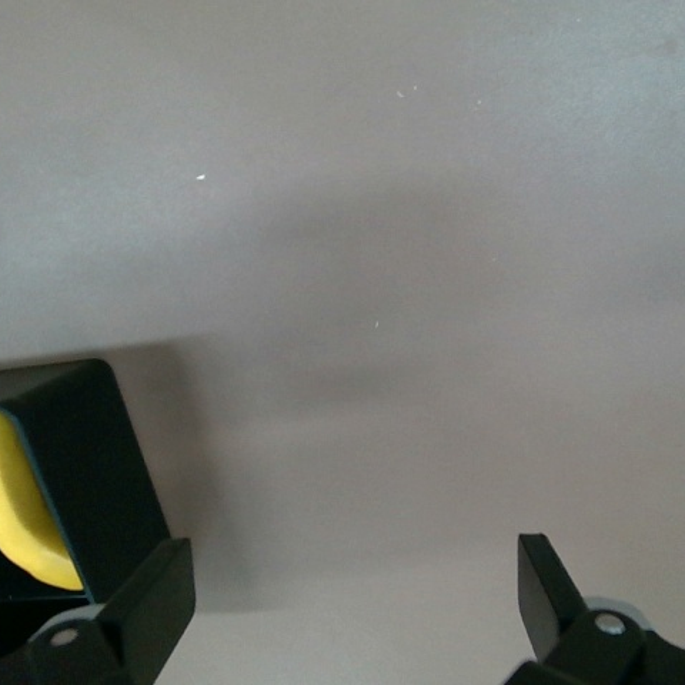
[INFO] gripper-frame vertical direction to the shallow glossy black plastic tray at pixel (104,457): down
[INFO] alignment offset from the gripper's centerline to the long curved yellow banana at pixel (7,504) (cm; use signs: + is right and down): [-28.5, 9.3]
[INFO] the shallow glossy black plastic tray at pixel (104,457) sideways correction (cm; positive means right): -19.4
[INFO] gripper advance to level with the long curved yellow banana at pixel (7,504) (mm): 253
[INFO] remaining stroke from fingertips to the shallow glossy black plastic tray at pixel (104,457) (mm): 228
